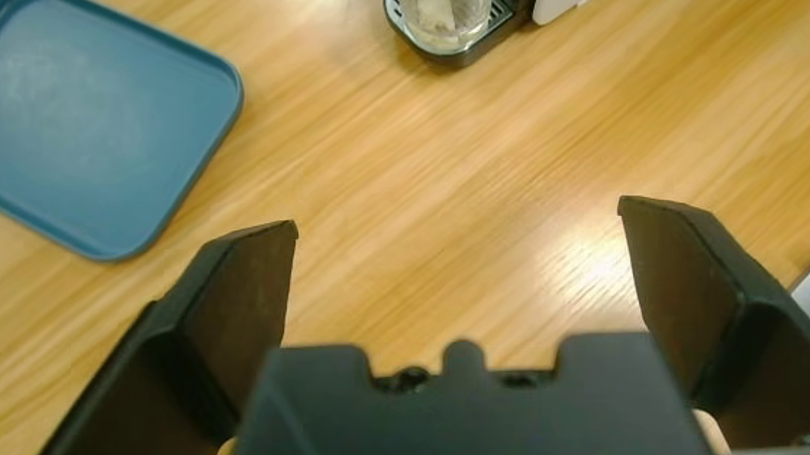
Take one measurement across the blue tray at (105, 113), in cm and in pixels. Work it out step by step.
Actual span: about 17.5 cm
Edges: (33, 227), (128, 17)
Apparent span = sqrt((128 - 33)^2 + (227 - 17)^2) = 230 px
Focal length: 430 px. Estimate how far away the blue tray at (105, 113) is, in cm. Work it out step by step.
Distance from the camera = focal length * actual span / apparent span = 430 * 17.5 / 230 = 32.7 cm
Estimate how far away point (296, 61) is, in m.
0.34
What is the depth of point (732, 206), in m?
0.32
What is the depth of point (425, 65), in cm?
33.9
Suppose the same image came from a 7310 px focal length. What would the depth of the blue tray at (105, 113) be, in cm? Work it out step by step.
Distance from the camera = focal length * actual span / apparent span = 7310 * 17.5 / 230 = 556.2 cm
